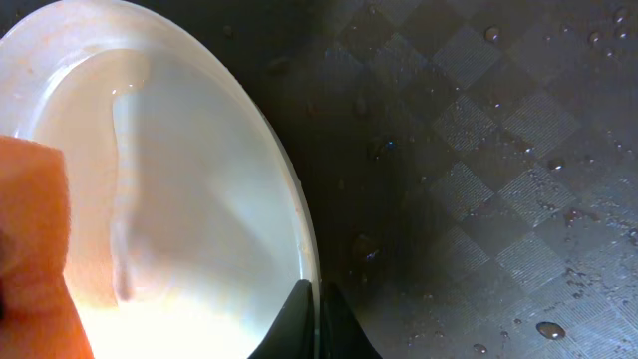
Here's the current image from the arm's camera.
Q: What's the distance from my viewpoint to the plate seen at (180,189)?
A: 12.5 cm
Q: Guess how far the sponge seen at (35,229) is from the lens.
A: 9.5 cm
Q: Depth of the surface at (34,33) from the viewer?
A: 12.7 cm
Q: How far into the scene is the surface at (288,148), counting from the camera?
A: 10.7 cm
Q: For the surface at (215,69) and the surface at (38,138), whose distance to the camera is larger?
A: the surface at (38,138)
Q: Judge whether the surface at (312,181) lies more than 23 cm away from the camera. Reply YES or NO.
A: NO
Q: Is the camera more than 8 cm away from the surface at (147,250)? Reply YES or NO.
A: YES
